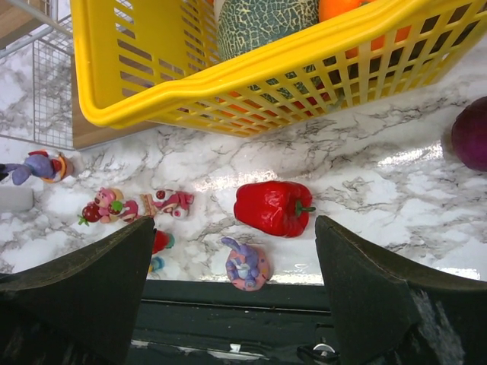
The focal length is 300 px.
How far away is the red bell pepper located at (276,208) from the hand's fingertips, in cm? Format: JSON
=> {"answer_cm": 19.3}
